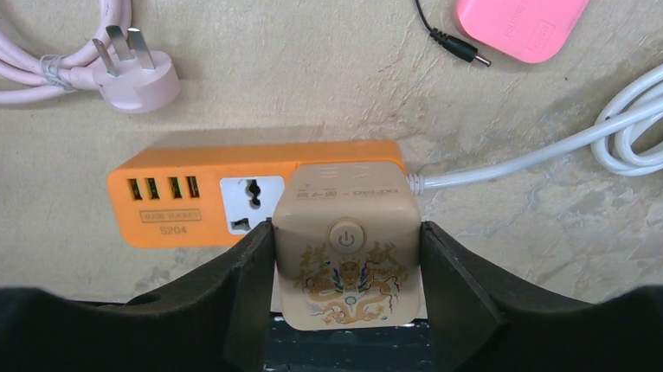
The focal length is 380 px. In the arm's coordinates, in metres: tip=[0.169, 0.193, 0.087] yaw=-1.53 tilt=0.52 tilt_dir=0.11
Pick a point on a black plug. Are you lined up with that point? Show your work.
Black plug: pixel (456, 47)
Going straight down, the gripper lands at: (350, 236)
Gap right in the image ≈ 0.052 m
Gap up in the image ≈ 0.072 m
Image right, in the arm's axes = (cos(yaw), sin(yaw)) = (cos(-1.53), sin(-1.53)) = (0.041, -0.999)
Image up, in the arm's axes = (-sin(yaw), cos(yaw)) = (0.999, 0.041)
Move = gap right * image right + gap up * image up = 0.052 * (0.041, -0.999) + 0.072 * (0.999, 0.041) = (0.074, -0.049) m
Target = tip + move = (0.169, 0.193) + (0.074, -0.049) = (0.243, 0.144) m
Length of the move = sqrt(0.074^2 + (-0.049)^2) = 0.089 m
Lined up (within 0.02 m)? 0.089 >= 0.02, so no
